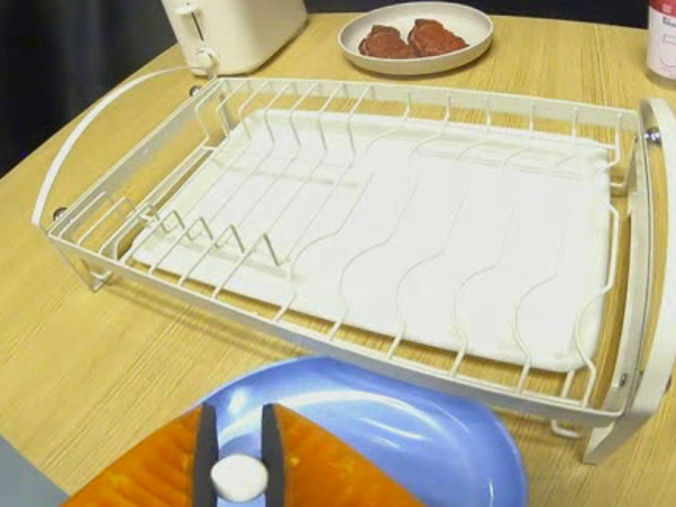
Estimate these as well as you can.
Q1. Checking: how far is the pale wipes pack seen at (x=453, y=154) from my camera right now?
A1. I don't see a pale wipes pack.

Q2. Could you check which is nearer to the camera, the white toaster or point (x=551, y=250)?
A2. point (x=551, y=250)

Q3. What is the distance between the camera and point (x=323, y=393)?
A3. 27.0 cm

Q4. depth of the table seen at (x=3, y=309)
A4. 38.7 cm

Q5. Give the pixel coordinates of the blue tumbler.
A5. This image doesn't seem to have a blue tumbler in it.

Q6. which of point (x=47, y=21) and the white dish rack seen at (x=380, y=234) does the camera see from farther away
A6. point (x=47, y=21)

